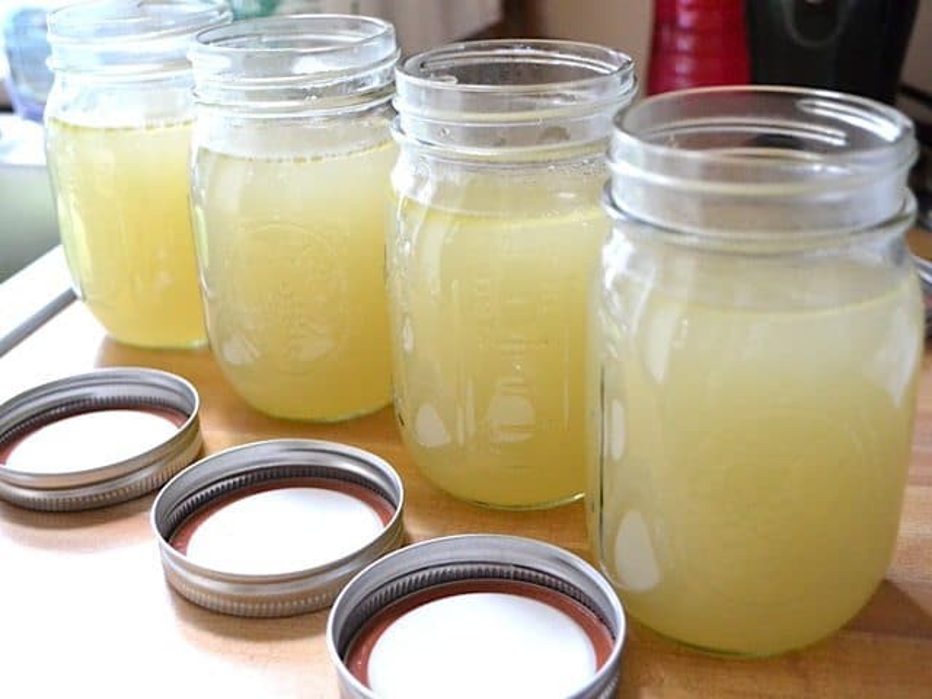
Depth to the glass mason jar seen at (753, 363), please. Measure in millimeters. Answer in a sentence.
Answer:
Measured from the camera, the glass mason jar seen at (753, 363) is 412mm away.
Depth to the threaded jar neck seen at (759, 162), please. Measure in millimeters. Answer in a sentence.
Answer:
Measured from the camera, the threaded jar neck seen at (759, 162) is 409mm away.
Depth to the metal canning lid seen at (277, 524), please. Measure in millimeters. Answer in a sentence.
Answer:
Measured from the camera, the metal canning lid seen at (277, 524) is 499mm away.
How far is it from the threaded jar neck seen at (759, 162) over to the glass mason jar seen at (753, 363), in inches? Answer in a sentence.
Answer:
The threaded jar neck seen at (759, 162) and the glass mason jar seen at (753, 363) are 1.8in apart.
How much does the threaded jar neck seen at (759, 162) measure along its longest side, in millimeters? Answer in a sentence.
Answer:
Along its longest axis, the threaded jar neck seen at (759, 162) measures 70mm.
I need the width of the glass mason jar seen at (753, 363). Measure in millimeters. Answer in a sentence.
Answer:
Measured across, the glass mason jar seen at (753, 363) comes to 75mm.
